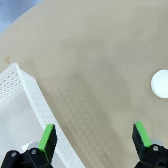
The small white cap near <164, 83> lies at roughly 22.7 centimeters from the camera.
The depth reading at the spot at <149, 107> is 23.3 centimeters.
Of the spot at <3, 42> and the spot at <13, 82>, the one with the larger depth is the spot at <3, 42>.
